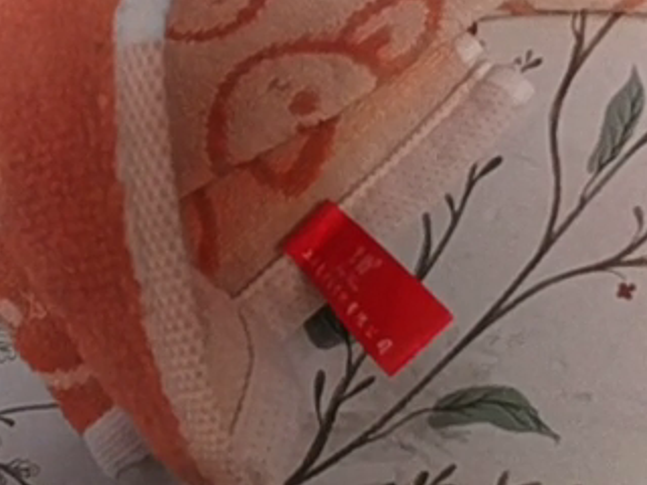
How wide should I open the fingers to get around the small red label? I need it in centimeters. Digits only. 1.6
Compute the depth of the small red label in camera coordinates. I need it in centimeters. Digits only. 12.4
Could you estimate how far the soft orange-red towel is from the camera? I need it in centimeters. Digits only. 15.8
